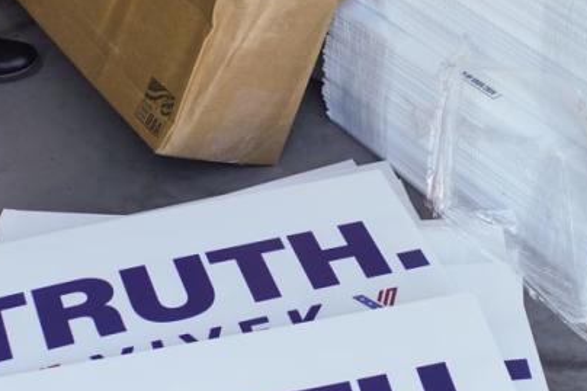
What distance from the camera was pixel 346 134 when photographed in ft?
7.89

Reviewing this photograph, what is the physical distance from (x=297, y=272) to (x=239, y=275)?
0.26 feet

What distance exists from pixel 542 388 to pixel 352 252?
1.07ft

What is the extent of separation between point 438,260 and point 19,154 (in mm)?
833

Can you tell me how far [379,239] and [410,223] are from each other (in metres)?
0.06

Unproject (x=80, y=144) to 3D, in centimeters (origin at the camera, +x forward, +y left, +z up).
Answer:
(239, 36, 9)

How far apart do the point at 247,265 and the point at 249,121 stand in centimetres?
38

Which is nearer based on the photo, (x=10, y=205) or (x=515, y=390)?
(x=515, y=390)

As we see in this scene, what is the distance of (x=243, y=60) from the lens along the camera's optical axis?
212 centimetres

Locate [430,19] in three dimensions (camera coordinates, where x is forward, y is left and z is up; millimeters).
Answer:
(2137, -211, 270)

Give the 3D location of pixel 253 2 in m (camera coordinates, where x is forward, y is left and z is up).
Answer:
(2.05, 0.06, 0.29)

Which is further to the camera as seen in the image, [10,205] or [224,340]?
[10,205]

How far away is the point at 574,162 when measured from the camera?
1.92 m

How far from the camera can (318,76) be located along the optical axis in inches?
99.0

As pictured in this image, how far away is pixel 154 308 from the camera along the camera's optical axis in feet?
6.07

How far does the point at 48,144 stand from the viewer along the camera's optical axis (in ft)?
7.88

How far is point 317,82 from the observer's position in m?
2.51

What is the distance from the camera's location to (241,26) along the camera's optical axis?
2.07 meters

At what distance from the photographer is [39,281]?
1.90 meters

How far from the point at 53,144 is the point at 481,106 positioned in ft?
2.55
